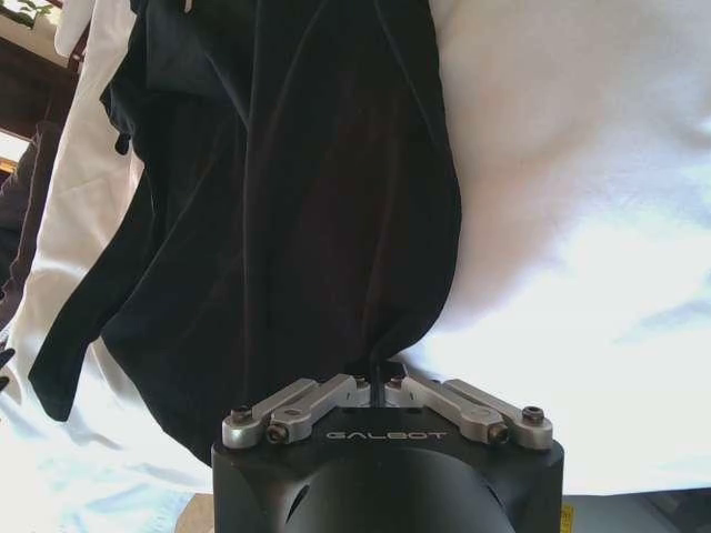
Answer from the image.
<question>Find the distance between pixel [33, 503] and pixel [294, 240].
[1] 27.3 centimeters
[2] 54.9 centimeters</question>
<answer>2</answer>
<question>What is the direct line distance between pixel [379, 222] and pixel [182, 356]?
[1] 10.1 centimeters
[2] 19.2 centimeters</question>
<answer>2</answer>
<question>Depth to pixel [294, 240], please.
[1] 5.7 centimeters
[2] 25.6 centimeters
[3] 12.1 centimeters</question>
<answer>2</answer>
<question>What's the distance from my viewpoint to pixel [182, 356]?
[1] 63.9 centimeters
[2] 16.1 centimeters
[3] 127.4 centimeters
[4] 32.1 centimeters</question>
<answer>4</answer>
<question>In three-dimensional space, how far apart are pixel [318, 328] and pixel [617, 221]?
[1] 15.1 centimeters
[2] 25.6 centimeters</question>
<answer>1</answer>
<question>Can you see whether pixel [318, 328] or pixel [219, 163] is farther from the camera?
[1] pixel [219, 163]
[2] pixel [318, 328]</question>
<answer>1</answer>
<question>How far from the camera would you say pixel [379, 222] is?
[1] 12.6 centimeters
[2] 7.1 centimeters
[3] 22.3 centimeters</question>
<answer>3</answer>
